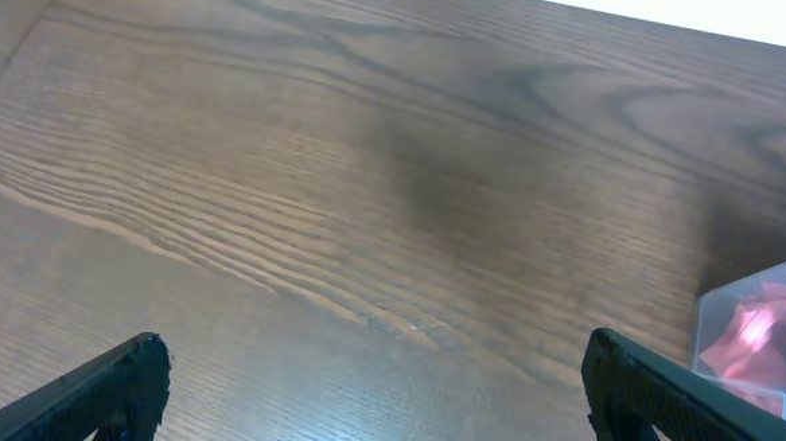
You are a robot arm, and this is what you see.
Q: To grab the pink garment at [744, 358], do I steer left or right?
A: Confirmed: right.
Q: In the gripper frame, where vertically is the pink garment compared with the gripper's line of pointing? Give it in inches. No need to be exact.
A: Shift 5 inches down to line up.
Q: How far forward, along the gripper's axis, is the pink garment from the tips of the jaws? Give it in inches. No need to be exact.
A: Close to 5 inches.
